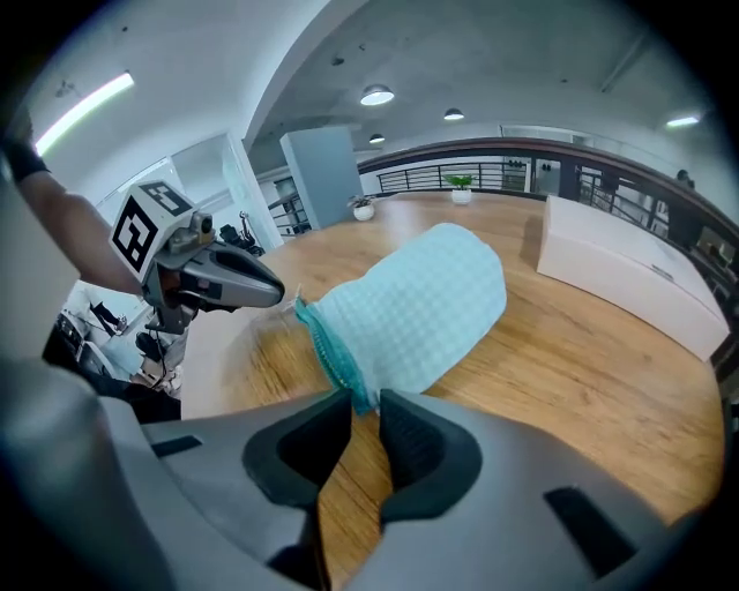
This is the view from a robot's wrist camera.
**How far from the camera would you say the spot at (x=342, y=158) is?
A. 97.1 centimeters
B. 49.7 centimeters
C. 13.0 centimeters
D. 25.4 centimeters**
B

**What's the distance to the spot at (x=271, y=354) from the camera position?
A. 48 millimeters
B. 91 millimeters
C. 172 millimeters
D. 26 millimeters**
C

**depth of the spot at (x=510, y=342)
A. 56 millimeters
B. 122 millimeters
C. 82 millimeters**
B

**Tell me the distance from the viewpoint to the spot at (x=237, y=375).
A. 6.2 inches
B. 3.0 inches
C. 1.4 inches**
A

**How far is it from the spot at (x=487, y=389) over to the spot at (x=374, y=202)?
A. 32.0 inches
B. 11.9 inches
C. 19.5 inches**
A

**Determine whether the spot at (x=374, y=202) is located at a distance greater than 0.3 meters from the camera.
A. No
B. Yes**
B

